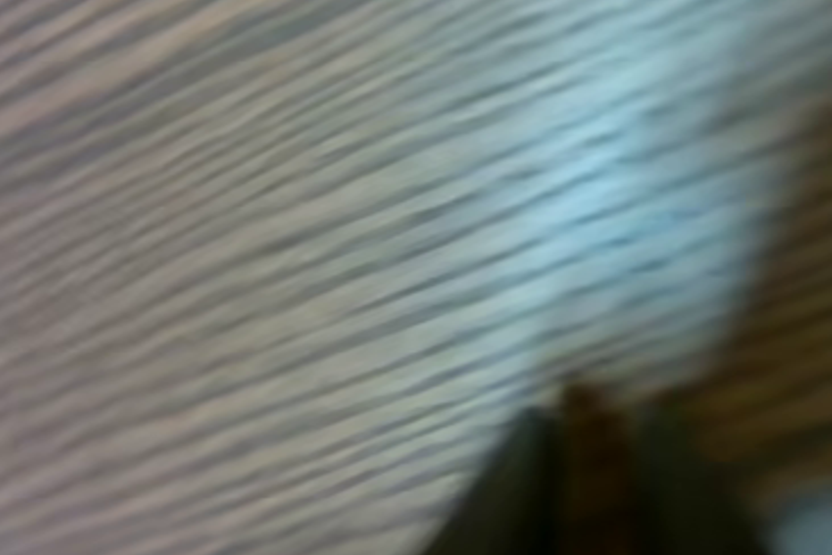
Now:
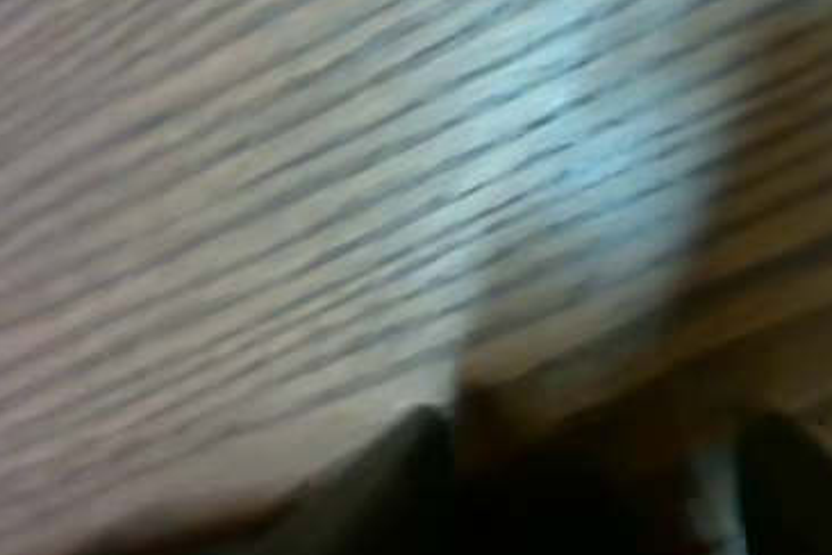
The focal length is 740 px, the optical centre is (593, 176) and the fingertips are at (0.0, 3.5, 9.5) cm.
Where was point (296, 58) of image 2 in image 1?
[423, 193]
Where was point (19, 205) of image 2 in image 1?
[156, 312]
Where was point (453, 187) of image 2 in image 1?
[561, 320]
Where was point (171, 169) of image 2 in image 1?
[299, 288]
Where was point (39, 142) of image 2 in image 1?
[181, 255]
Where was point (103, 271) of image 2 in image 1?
[229, 377]
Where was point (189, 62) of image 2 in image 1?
[326, 190]
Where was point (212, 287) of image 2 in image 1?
[329, 399]
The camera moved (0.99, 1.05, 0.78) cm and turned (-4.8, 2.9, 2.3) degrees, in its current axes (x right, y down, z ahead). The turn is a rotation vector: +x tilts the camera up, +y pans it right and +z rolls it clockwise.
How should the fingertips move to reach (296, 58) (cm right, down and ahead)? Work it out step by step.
Match in image 1: (423, 193)
Lens distortion: small
Without the rotation = (423, 193) rotated by (4.8, -2.9, -2.3) degrees = (382, 138)
Parallax in x = 382 - 296 = 86 px
Pixels from centre = 382 - 593 = -211 px
Depth = (focal length * move right - pixels from centre * move ahead) / parallax = (740 * 0.99 - (-211) * 0.78) / 86 = (732.6 - (-164.58)) / 86 = 897.18 / 86 = 10.4 cm
Right of the camera = (x - centre x) * depth / focal length = (296 - 593) * 10.4 / 740 = -4.2 cm
Down from the camera = (y - centre y) * depth / focal length = (58 - 176) * 10.4 / 740 = -1.7 cm
Offset = (right, down, depth) - fingertips = (-4.2, -1.7, 10.4) - (0.0, 3.5, 9.5) = (-4.2, -5.2, 0.9) cm
Between the fingers? no
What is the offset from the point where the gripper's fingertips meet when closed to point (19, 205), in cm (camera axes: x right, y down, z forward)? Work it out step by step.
Match in image 1: (156, 312)
Lens distortion: small
Without the rotation = (156, 312) rotated by (4.8, -2.9, -2.3) degrees = (115, 270)
Parallax in x = 115 - 19 = 96 px
Pixels from centre = 115 - 593 = -478 px
Depth = (focal length * move right - pixels from centre * move ahead) / parallax = (740 * 0.99 - (-478) * 0.78) / 96 = (732.6 - (-372.84)) / 96 = 1105.44 / 96 = 11.5 cm
Right of the camera = (x - centre x) * depth / focal length = (19 - 593) * 11.5 / 740 = -8.9 cm
Down from the camera = (y - centre y) * depth / focal length = (205 - 176) * 11.5 / 740 = 0.5 cm
Offset = (right, down, depth) - fingertips = (-8.9, 0.5, 11.5) - (0.0, 3.5, 9.5) = (-8.9, -3.0, 2.0) cm
Between the fingers? no
